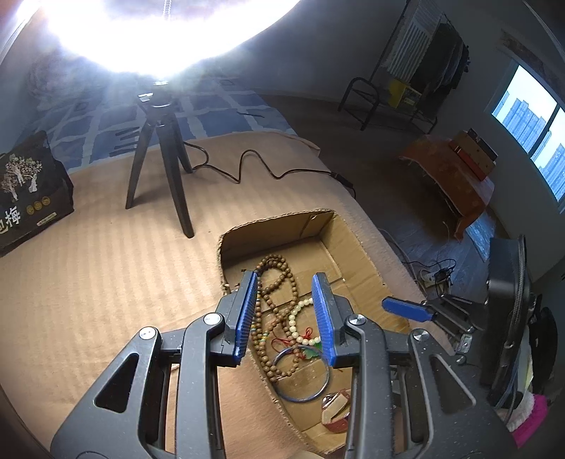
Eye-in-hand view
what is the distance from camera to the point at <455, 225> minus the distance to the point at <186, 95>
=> 605 mm
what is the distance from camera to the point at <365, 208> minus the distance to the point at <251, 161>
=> 566 mm
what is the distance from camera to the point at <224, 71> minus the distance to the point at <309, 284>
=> 546 mm
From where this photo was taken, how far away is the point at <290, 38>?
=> 1179 mm
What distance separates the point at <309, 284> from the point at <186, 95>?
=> 675 mm
